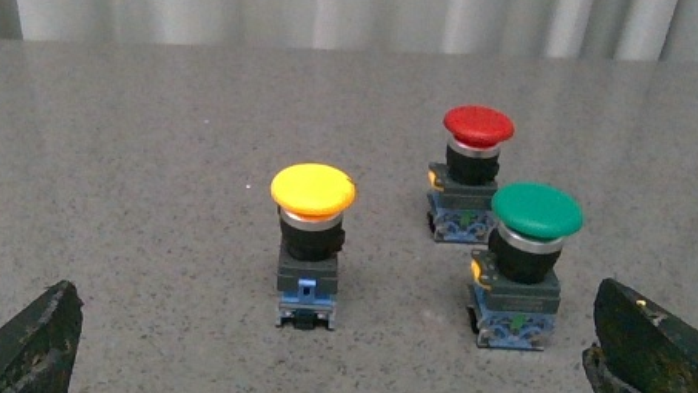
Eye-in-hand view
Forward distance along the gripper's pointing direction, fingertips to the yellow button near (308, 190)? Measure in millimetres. 160 mm
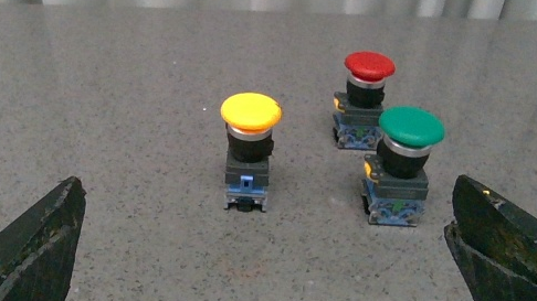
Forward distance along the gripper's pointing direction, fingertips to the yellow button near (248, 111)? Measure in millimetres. 160 mm
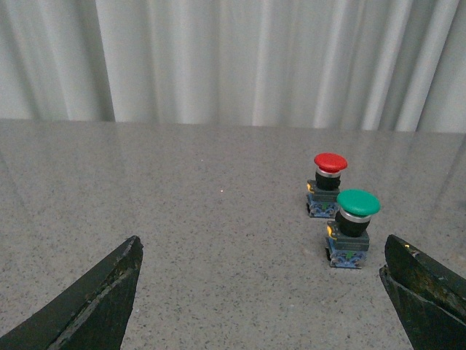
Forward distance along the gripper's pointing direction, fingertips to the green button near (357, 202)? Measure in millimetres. 141 mm
